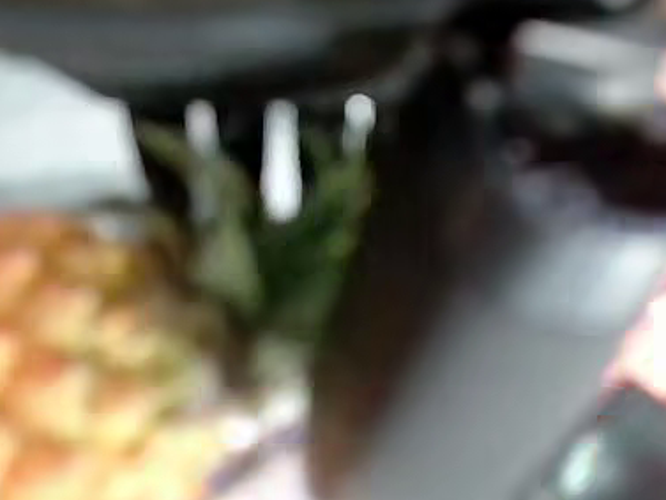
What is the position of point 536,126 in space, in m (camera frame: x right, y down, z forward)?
(0.028, -0.017, 0.077)

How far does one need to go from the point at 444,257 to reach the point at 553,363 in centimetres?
2.4

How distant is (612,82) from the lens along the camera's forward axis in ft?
0.26

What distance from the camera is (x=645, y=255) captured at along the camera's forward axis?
0.241ft

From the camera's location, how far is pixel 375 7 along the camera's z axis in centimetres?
7.5

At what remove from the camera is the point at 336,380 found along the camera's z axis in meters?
0.10

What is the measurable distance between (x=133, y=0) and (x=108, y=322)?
0.07 m

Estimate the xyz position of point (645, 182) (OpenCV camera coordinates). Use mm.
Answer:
(42, -9, 77)

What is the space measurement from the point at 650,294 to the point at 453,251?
2.8 centimetres

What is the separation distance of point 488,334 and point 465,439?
0.03 m

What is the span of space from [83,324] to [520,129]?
0.304ft

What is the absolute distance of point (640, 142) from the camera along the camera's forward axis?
0.08 m

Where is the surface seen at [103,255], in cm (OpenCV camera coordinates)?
(-5.3, 0.1, 12.1)

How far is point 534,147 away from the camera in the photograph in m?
0.08

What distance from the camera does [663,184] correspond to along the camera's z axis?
77 millimetres

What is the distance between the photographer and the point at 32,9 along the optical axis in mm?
70

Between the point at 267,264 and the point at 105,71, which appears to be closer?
the point at 105,71

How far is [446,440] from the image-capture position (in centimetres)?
9.5

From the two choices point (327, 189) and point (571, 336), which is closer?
point (571, 336)

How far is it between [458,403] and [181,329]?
0.07m

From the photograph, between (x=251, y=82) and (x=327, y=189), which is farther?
(x=327, y=189)
